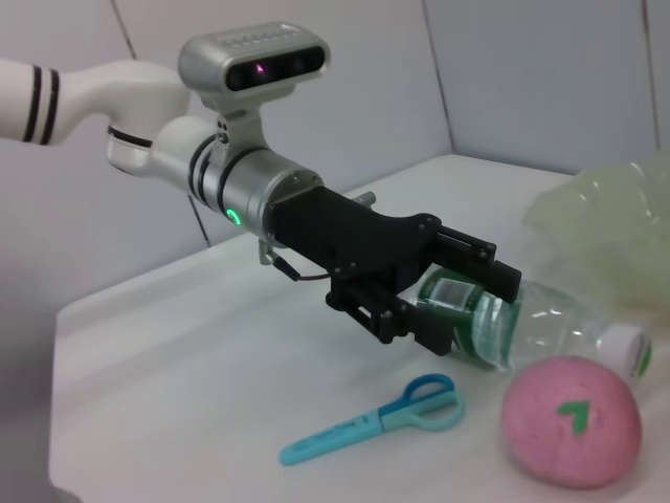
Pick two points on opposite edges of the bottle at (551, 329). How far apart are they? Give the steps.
True span ≈ 13.4 cm
Opposite edges: (436, 312), (650, 345)
Apparent span = √((650 - 436)² + (345 - 312)²) = 217 px
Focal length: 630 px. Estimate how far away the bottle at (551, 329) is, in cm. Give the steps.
Depth = focal length × true span / apparent span = 630 × 13.4 / 217 = 38.9 cm
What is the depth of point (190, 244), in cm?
88.6
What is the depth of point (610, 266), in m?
0.446
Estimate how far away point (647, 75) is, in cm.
58.8
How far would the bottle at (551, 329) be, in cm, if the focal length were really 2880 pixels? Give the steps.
Depth = focal length × true span / apparent span = 2880 × 13.4 / 217 = 177.8 cm
